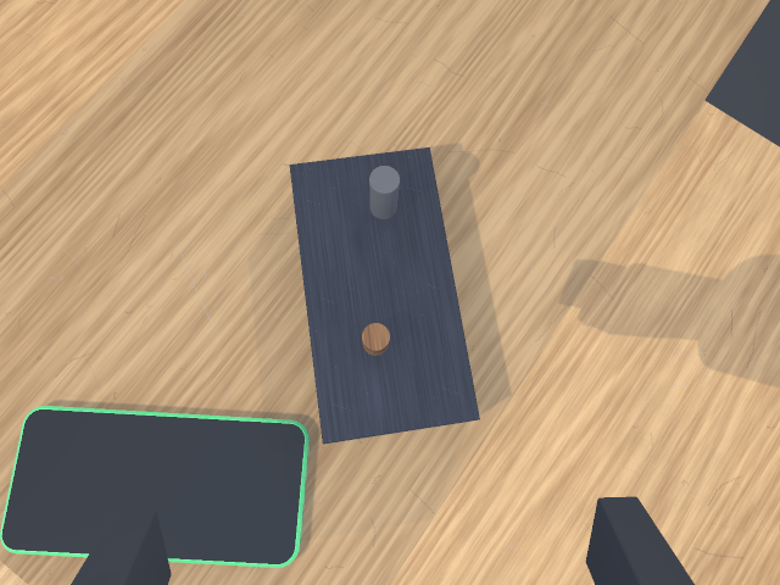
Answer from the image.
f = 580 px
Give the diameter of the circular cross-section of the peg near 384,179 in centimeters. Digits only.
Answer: 1.5
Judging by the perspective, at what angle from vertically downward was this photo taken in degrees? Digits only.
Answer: 14
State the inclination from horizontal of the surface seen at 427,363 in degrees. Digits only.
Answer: 0
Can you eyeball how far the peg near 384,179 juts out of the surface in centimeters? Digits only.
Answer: 3.5
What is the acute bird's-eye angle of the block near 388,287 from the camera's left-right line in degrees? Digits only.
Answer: 81
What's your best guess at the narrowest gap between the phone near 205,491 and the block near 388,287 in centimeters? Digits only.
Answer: 0.9
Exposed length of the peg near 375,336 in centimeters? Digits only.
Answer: 1.7
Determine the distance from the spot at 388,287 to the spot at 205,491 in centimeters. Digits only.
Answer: 14.4
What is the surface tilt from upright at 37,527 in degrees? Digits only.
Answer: 90
